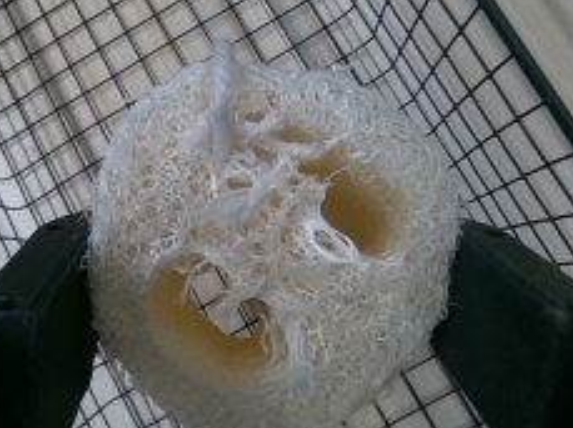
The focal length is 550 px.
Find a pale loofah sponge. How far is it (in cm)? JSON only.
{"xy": [276, 188], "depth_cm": 7.4}
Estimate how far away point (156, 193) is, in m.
0.074
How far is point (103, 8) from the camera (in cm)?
21.1
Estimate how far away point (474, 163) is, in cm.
18.6
